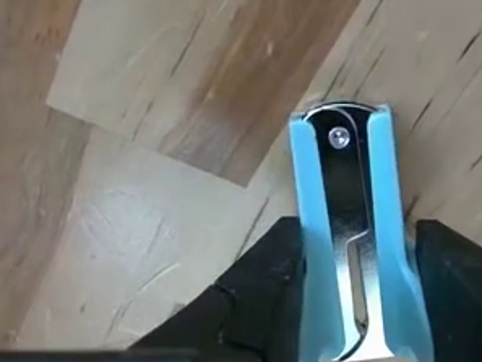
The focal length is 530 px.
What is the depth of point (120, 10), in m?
0.10
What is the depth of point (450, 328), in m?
0.08
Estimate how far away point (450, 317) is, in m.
0.08
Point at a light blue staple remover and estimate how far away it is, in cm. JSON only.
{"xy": [364, 314], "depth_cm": 11.4}
